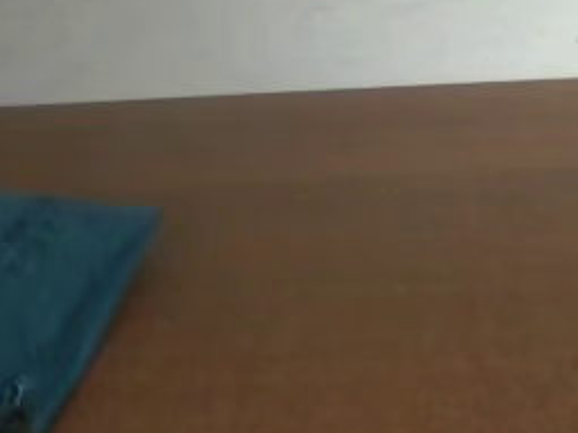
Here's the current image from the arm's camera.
- distance to the spot at column 35, row 35 minus distance to the spot at column 332, row 239 (cm): 19.7
- 3D distance between the spot at column 35, row 35 and the spot at column 357, row 19 (cm): 26.6
- the spot at column 41, row 62 z distance from camera (cm): 64.9
